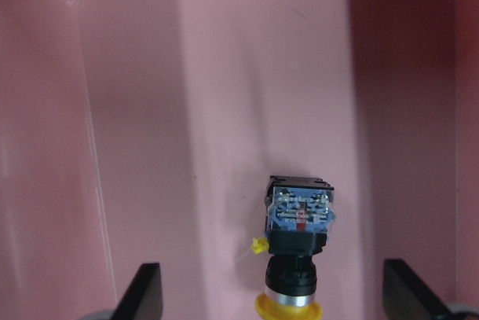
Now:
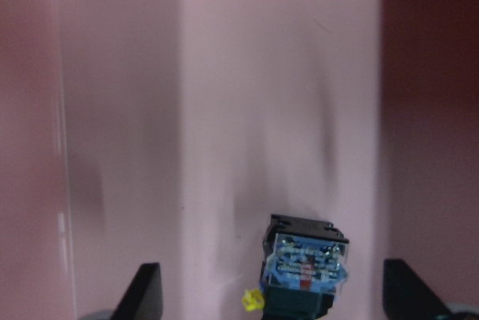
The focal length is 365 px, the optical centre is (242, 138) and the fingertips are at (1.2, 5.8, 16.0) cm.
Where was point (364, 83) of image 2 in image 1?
[339, 59]
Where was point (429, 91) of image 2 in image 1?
[396, 62]
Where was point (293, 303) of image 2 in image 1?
[291, 242]
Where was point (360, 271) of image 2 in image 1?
[349, 218]
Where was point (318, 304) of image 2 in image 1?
[313, 242]
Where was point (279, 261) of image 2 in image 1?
[277, 209]
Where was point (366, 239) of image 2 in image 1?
[351, 190]
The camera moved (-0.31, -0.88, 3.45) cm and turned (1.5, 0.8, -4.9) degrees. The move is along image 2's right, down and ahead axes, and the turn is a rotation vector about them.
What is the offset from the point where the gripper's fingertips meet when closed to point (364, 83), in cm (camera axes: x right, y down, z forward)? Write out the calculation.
In image 1: (339, 59)
Lens distortion: small
Corrected for the turn = (339, 59) rotated by (-1.5, -0.8, 4.9) degrees = (339, 77)
Shift in x = 339 − 364 = -25 px
Pixels from centre = 339 − 242 = 97 px
Depth = (focal length × move right − pixels from centre × move ahead) / shift = (365 × (-0.31) − 97 × 3.45) / (-25) = (-113.15 − 334.65) / (-25) = -447.8 / (-25) = 17.9 cm
Right of the camera = (x − centre x) × depth / focal length = (364 − 242) × 17.9 / 365 = 6.0 cm
Down from the camera = (y − centre y) × depth / focal length = (83 − 138) × 17.9 / 365 = -2.7 cm
Offset = (right, down, depth) − fingertips = (6.0, -2.7, 17.9) − (1.2, 5.8, 16.0) = (4.8, -8.5, 1.9) cm
Between the fingers? no
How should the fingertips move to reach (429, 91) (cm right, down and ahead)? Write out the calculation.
In image 1: (396, 62)
Lens distortion: small
Corrected for the turn = (396, 62) rotated by (-1.5, -0.8, 4.9) degrees = (395, 85)
Shift in x = 395 − 429 = -34 px
Pixels from centre = 395 − 242 = 153 px
Depth = (focal length × move right − pixels from centre × move ahead) / shift = (365 × (-0.31) − 153 × 3.45) / (-34) = (-113.15 − 527.85) / (-34) = -641 / (-34) = 18.9 cm
Right of the camera = (x − centre x) × depth / focal length = (429 − 242) × 18.9 / 365 = 9.7 cm
Down from the camera = (y − centre y) × depth / focal length = (91 − 138) × 18.9 / 365 = -2.4 cm
Offset = (right, down, depth) − fingertips = (9.7, -2.4, 18.9) − (1.2, 5.8, 16.0) = (8.5, -8.2, 2.9) cm
Between the fingers? no
